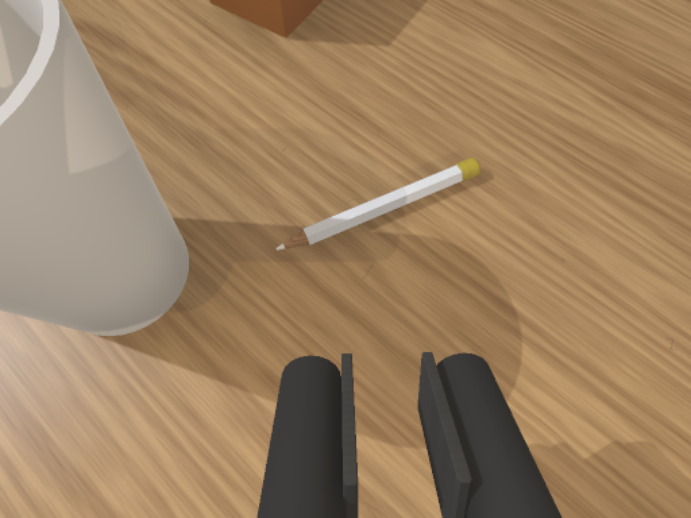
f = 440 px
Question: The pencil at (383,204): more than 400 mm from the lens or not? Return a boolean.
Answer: false

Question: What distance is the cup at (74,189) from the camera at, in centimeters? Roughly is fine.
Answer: approx. 10 cm

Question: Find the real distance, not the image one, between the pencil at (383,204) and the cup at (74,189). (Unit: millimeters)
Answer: approx. 112 mm

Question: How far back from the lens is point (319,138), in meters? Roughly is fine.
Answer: approx. 0.20 m

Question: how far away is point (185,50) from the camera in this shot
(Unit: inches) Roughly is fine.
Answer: approx. 9 in

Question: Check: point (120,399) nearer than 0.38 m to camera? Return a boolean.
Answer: true

